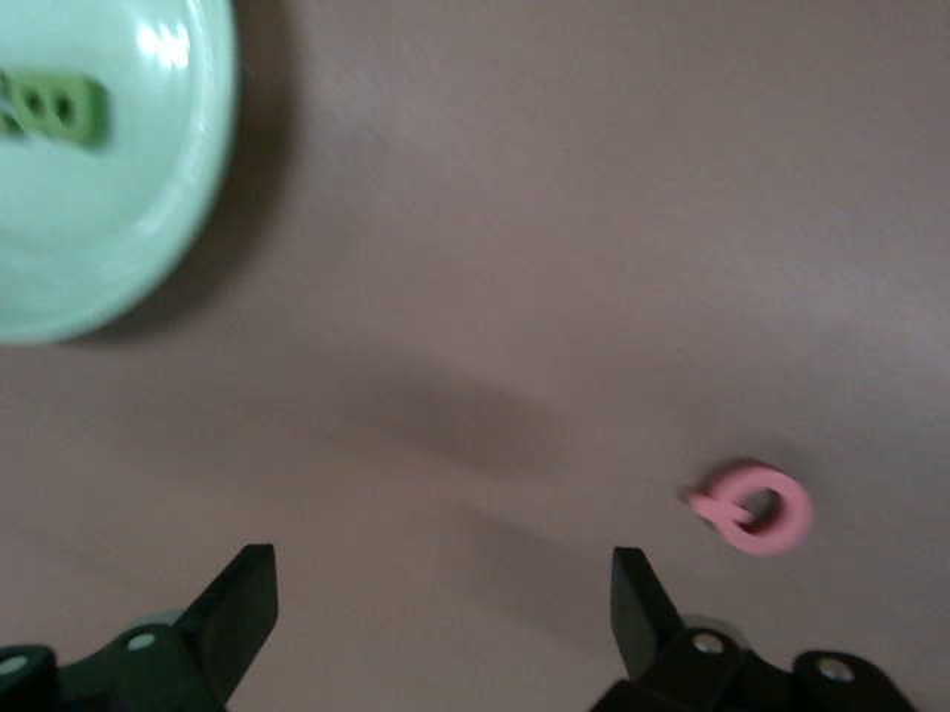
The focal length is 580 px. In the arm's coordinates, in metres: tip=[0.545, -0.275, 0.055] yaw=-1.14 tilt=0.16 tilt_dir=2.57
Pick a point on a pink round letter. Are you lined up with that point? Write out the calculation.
Pink round letter: pixel (757, 509)
Spot straight below the gripper: (475, 492)
Error right in the picture ≈ 0.105 m
Error up in the picture ≈ -0.002 m
Picture right, in the arm's axes = (cos(yaw), sin(yaw)) = (cos(-1.14), sin(-1.14)) = (0.418, -0.909)
Picture up, in the arm's axes = (-sin(yaw), cos(yaw)) = (0.909, 0.418)
Move = error right · picture right + error up · picture up = 0.105 · (0.418, -0.909) + (-0.002) · (0.909, 0.418) = (0.042, -0.096) m
Target = tip + move = (0.545, -0.275) + (0.042, -0.096) = (0.587, -0.371) m
Length of the move = √(0.042² + (-0.096)²) = 0.105 m
Lined up (within 0.02 m)? 0.105 ≥ 0.02, so no
